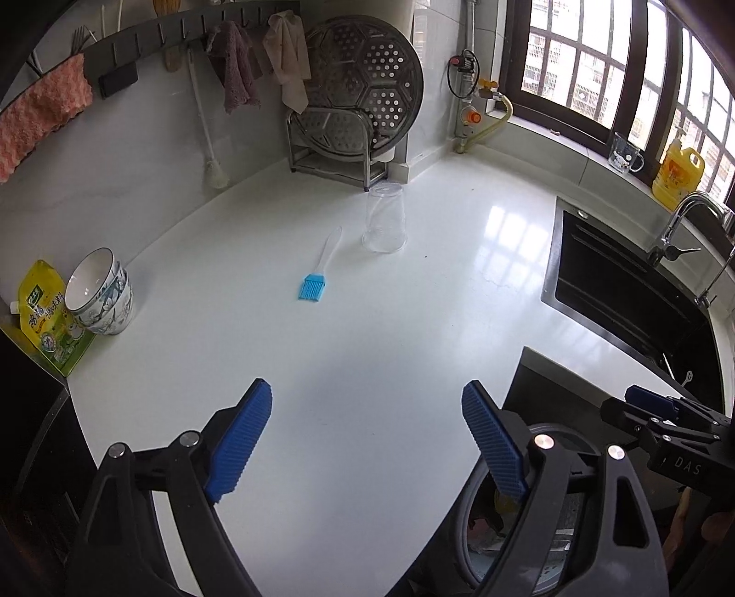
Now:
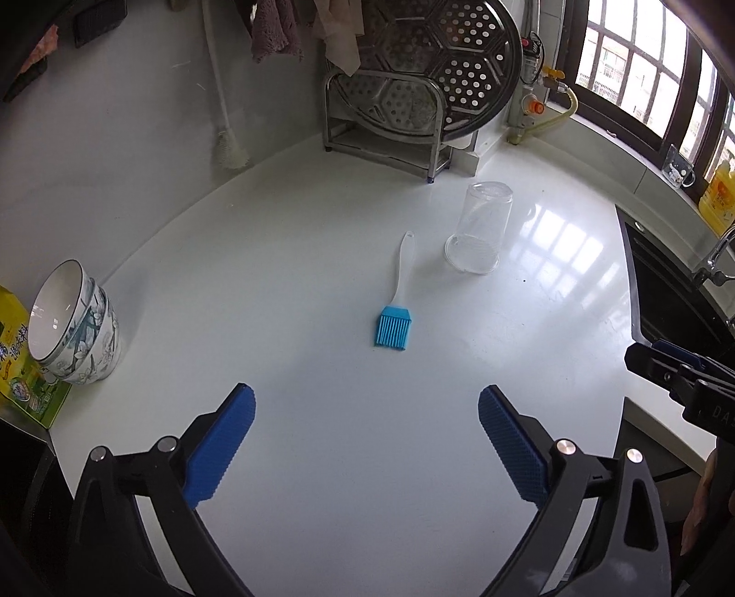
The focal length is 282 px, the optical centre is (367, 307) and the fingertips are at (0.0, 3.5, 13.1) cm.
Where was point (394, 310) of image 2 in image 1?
[313, 276]
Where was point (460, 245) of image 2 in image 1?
[374, 233]
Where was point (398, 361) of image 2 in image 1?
[313, 309]
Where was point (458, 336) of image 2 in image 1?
[360, 293]
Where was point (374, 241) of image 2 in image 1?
[316, 236]
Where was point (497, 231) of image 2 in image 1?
[398, 220]
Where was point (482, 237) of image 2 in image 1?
[388, 225]
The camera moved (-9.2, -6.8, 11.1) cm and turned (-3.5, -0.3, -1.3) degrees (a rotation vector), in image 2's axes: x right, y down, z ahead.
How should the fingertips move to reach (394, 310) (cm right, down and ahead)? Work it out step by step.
In image 1: (313, 276)
Lens distortion: small
Corrected for the turn = (313, 276) rotated by (3.5, 0.3, 1.3) degrees = (315, 257)
Parallax in x = 315 - 394 = -79 px
Pixels from centre = 315 - 367 = -52 px
Depth = (focal length * move right - pixels from centre * move ahead) / parallax = (282 * (-9.2) - (-52) * 11.1) / (-79) = (-2594.4 - (-577.2)) / (-79) = -2017.2 / (-79) = 25.5 cm
Right of the camera = (x - centre x) * depth / focal length = (394 - 367) * 25.5 / 282 = 2.4 cm
Down from the camera = (y - centre y) * depth / focal length = (310 - 307) * 25.5 / 282 = 0.3 cm
From the fingertips = (right, down, depth) - fingertips = (2.4, 0.3, 25.5) - (0.0, 3.5, 13.1) = (2.4, -3.2, 12.4) cm
Would closing now pinch that exact spot? no
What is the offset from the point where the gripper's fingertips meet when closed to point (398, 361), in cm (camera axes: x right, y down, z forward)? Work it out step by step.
In image 1: (313, 309)
Lens distortion: small
Corrected for the turn = (313, 309) rotated by (3.5, 0.3, 1.3) degrees = (315, 291)
Parallax in x = 315 - 398 = -83 px
Pixels from centre = 315 - 367 = -52 px
Depth = (focal length * move right - pixels from centre * move ahead) / parallax = (282 * (-9.2) - (-52) * 11.1) / (-83) = (-2594.4 - (-577.2)) / (-83) = -2017.2 / (-83) = 24.3 cm
Right of the camera = (x - centre x) * depth / focal length = (398 - 367) * 24.3 / 282 = 2.7 cm
Down from the camera = (y - centre y) * depth / focal length = (361 - 307) * 24.3 / 282 = 4.7 cm
From the fingertips = (right, down, depth) - fingertips = (2.7, 4.7, 24.3) - (0.0, 3.5, 13.1) = (2.7, 1.2, 11.2) cm
Would closing now pinch that exact spot? no
